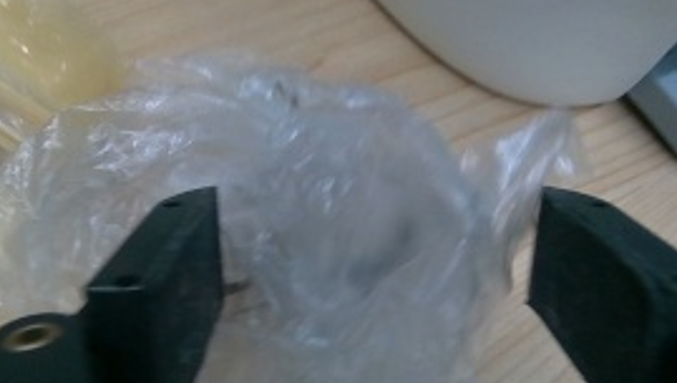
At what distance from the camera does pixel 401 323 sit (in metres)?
0.112

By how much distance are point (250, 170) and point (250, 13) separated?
0.261 ft

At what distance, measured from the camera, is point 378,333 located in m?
0.109

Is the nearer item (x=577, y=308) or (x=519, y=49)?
(x=577, y=308)

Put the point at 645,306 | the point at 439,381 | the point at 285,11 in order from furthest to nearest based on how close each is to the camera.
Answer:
the point at 285,11, the point at 439,381, the point at 645,306

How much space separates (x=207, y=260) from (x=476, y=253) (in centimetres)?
6.4

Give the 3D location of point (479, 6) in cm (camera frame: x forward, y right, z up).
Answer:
(15.6, 4.0, 5.3)

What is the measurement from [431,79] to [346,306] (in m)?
0.094

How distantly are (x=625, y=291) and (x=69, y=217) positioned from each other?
103 mm

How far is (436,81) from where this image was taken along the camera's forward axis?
7.03 inches

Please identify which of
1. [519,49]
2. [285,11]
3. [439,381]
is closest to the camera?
[439,381]

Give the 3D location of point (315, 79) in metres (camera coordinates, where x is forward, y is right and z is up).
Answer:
(0.173, -0.007, 0.035)

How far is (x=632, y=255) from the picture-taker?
7.4 centimetres

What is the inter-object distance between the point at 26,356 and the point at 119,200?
62mm

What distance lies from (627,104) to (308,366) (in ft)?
0.465

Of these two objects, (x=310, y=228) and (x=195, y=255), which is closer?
(x=195, y=255)

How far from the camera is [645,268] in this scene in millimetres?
70

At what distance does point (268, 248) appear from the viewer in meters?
0.117

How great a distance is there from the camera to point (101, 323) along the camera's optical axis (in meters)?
0.065

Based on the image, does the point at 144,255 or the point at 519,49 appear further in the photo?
the point at 519,49

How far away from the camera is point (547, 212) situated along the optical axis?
0.094 m

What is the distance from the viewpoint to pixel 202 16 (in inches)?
7.18

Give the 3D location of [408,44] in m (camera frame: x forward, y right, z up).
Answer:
(0.185, 0.024, 0.050)
